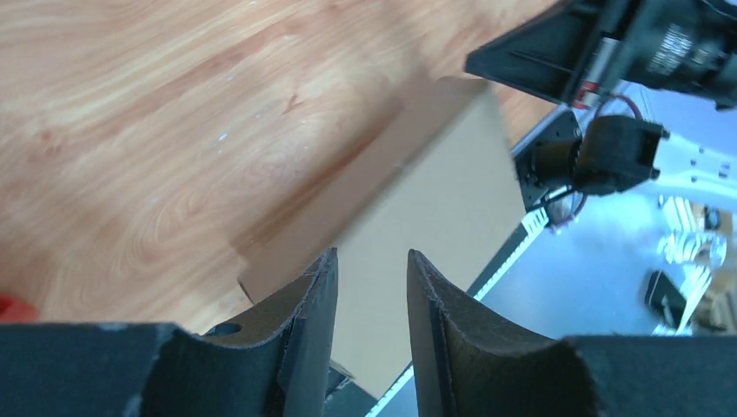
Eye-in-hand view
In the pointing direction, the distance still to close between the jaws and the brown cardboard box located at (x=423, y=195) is 11.4 centimetres.
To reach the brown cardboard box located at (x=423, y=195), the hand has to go right.
